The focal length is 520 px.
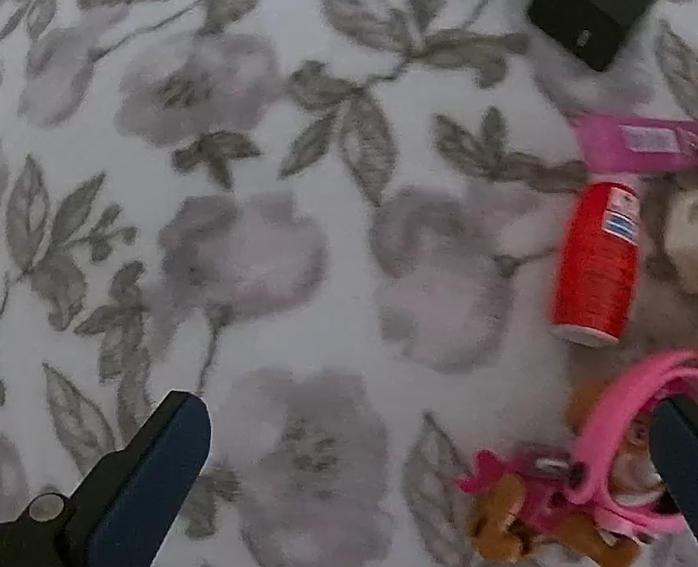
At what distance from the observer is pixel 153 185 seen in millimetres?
191

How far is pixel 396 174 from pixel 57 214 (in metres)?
0.142

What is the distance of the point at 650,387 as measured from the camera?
12.0 cm

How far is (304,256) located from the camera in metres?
0.179

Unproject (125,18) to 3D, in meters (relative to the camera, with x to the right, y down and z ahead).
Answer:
(-0.112, -0.123, 0.212)

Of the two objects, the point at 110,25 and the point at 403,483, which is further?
the point at 110,25

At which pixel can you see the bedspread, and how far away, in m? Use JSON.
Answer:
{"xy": [175, 141], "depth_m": 0.194}

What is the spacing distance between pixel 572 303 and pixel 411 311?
0.052 metres

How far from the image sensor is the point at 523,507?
0.136 m

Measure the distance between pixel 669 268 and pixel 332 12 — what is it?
0.169 meters

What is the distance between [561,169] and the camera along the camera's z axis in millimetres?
175

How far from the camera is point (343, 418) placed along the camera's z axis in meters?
0.167

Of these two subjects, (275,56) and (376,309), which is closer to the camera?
(376,309)

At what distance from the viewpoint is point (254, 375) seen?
0.173m

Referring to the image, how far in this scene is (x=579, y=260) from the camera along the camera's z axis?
0.151 m

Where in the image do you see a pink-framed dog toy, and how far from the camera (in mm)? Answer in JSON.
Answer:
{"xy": [607, 463], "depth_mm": 116}

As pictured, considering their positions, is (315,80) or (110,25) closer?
(315,80)

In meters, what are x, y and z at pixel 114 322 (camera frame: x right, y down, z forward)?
(-0.089, 0.016, 0.183)

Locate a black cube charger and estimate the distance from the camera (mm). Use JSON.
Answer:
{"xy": [599, 1], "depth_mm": 155}

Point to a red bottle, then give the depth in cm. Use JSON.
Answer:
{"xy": [599, 264], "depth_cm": 14.8}

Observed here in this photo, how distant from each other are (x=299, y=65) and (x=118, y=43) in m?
0.094
